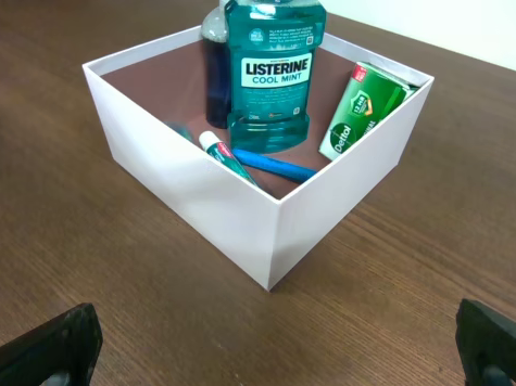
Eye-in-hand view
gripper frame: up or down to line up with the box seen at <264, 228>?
To aim directly at the box seen at <264, 228>, the end effector must shift, in its own frame, down.
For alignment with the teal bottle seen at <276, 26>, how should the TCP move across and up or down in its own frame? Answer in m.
Go 0.004 m to the right and 0.076 m up.
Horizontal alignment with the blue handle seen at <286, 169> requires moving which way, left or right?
Going by the photo, right.
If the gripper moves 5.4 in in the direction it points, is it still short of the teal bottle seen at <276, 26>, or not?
Yes.
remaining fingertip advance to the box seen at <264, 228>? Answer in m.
0.100 m or so.
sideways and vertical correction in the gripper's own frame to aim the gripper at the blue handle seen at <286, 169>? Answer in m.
The in-plane displacement from the gripper axis to the blue handle seen at <286, 169> amounts to 0.013 m to the right and 0.039 m down.
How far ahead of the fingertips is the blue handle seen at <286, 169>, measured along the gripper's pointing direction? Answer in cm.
22.1 cm from the fingertips.
